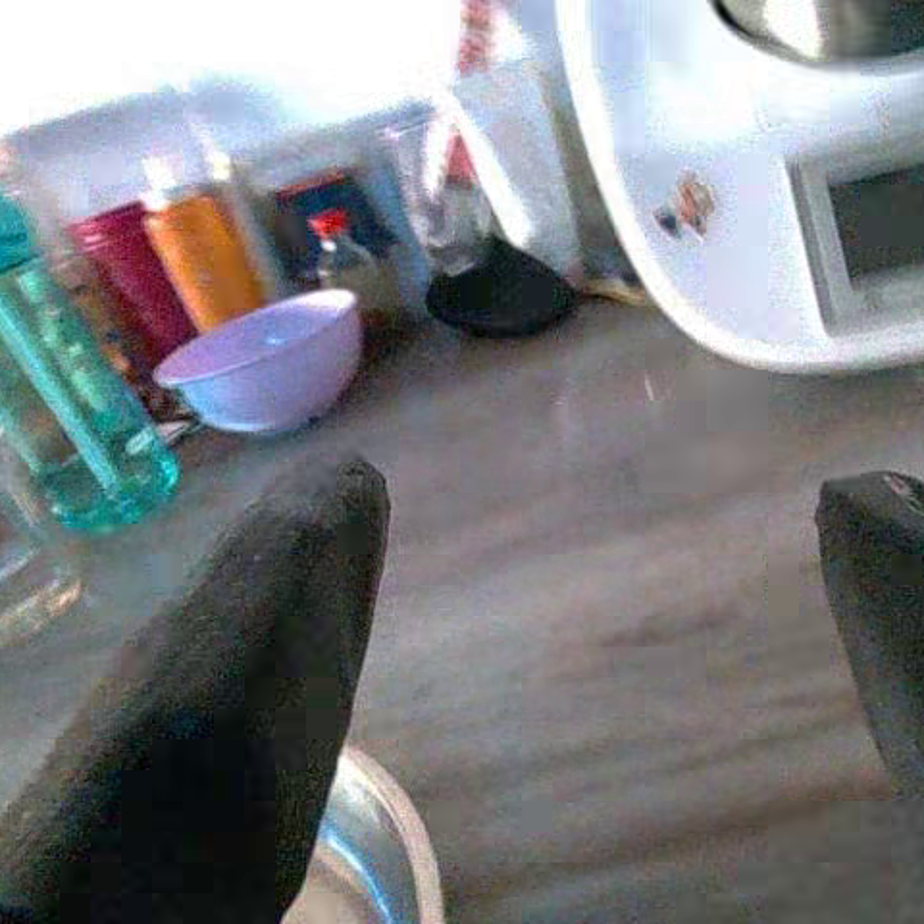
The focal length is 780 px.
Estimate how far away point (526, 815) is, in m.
0.20
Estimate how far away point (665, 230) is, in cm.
33.1
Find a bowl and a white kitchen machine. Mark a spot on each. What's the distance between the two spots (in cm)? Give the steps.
Bowl: pixel (276, 366), depth ≈ 45.4 cm
White kitchen machine: pixel (849, 183), depth ≈ 30.9 cm
Difference in the image plane ≈ 28.0 cm
Depth difference = 45.4 − 30.9 = 14.5 cm
Distance = √(difference in the image plane² + depth difference²) = √(28.0² + 14.5²) = 31.5 cm
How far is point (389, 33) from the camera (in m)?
0.56
